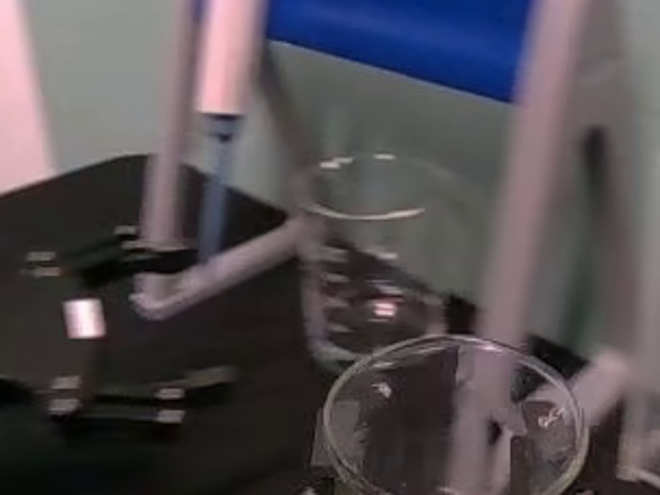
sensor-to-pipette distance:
19.4 inches
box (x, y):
no box visible
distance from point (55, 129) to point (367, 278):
28.2 inches
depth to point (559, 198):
15.0 inches
